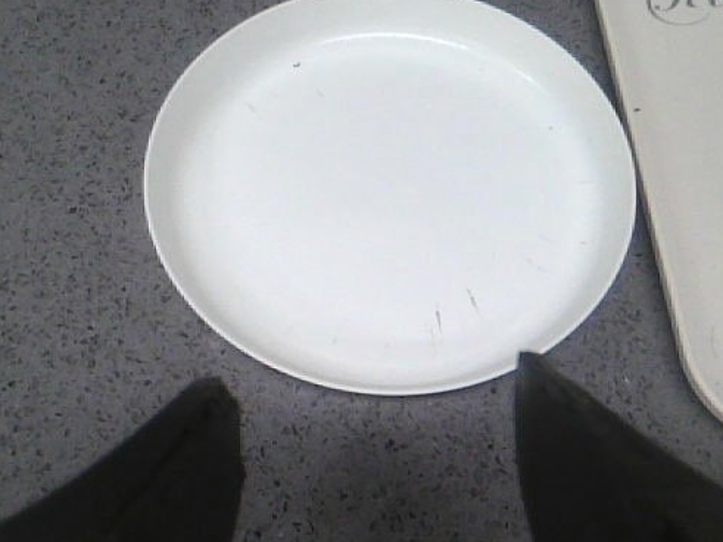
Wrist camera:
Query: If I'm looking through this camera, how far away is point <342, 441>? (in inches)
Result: 9.6
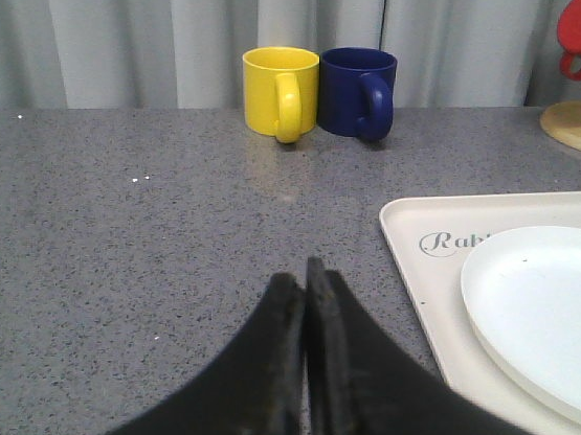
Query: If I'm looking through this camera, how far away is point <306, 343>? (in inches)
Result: 4.4
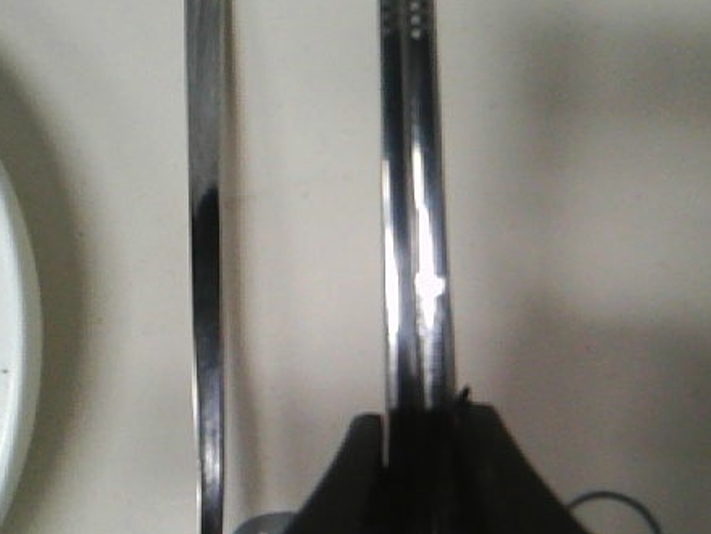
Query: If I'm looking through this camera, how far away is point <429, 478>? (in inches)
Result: 3.9
